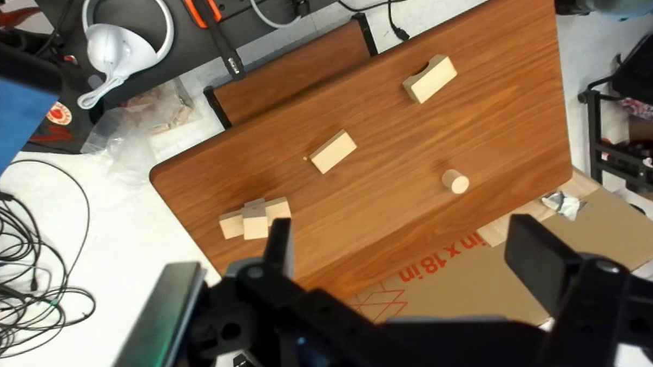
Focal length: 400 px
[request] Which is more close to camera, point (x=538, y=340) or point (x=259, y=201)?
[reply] For point (x=538, y=340) versus point (x=259, y=201), closer to the camera is point (x=538, y=340).
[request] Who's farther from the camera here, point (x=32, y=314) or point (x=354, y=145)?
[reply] In terms of distance to the camera, between point (x=32, y=314) and point (x=354, y=145) the larger belongs to point (x=32, y=314).
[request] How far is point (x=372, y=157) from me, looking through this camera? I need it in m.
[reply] By my estimate, point (x=372, y=157) is 0.557 metres from the camera.
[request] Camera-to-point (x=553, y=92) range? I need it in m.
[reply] The distance between the lens and point (x=553, y=92) is 0.584 metres.
